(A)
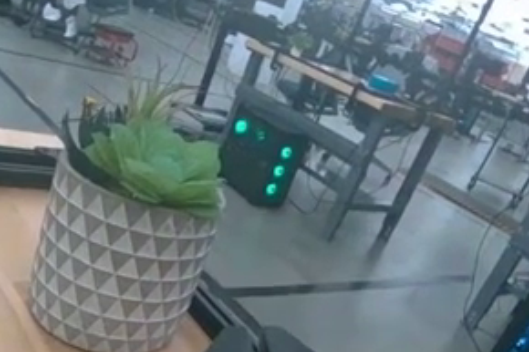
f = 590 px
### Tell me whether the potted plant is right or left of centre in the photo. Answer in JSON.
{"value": "left"}

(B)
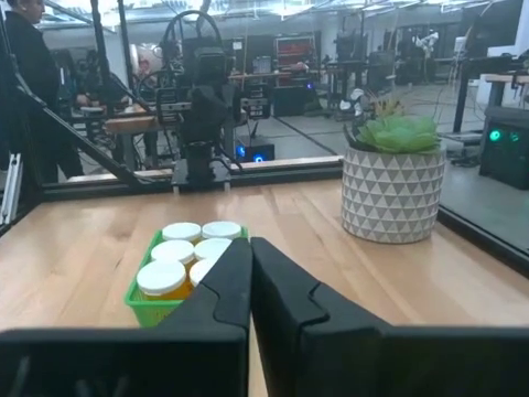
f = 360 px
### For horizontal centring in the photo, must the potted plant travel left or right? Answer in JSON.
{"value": "left"}

